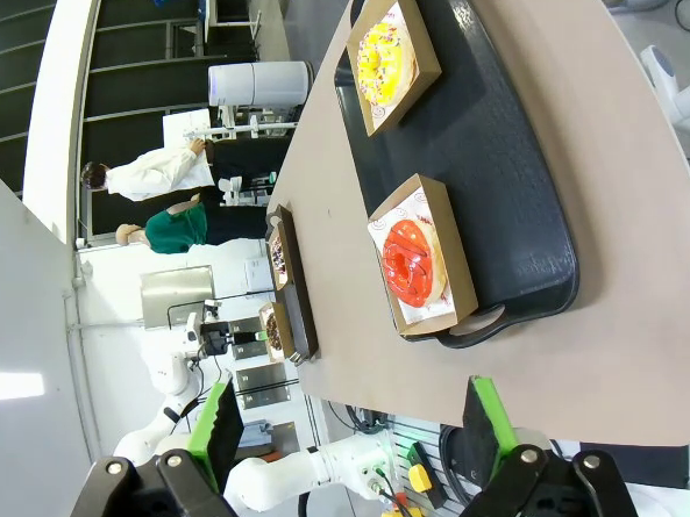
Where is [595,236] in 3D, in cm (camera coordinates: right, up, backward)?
(17.0, 1.6, -25.1)

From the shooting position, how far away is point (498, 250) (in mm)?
345

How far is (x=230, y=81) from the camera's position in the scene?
2.904 metres

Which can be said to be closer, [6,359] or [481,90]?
[481,90]

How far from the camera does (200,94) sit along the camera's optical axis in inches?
182.69

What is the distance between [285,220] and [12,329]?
2.696 m

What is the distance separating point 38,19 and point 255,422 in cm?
569.6

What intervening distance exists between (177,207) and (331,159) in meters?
2.436

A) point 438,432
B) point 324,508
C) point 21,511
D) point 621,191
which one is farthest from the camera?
point 324,508

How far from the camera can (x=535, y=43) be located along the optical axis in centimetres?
26.7

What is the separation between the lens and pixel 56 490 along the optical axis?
233.3cm

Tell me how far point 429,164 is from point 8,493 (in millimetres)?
2887

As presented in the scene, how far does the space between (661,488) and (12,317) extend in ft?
11.318

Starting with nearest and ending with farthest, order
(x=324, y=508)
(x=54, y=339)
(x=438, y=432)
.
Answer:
(x=438, y=432) < (x=54, y=339) < (x=324, y=508)

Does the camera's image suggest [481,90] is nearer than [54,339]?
Yes

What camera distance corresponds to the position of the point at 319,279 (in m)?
0.872

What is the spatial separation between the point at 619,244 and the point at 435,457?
2.303 feet

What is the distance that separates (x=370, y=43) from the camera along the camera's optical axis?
0.420 meters

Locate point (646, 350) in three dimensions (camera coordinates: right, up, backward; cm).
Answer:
(19.4, -5.7, -21.7)

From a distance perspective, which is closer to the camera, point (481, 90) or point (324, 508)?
point (481, 90)

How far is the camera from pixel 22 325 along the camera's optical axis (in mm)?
2535

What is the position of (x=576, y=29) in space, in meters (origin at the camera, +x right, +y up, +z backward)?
(0.159, 0.159, -0.228)

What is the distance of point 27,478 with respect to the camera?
1.954 metres
